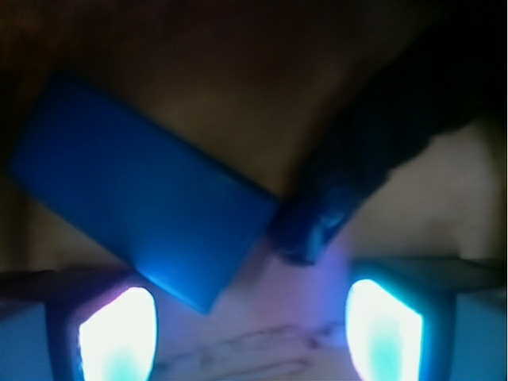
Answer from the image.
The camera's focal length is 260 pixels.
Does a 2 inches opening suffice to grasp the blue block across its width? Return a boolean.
true

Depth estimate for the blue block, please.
That's 2.8 inches.

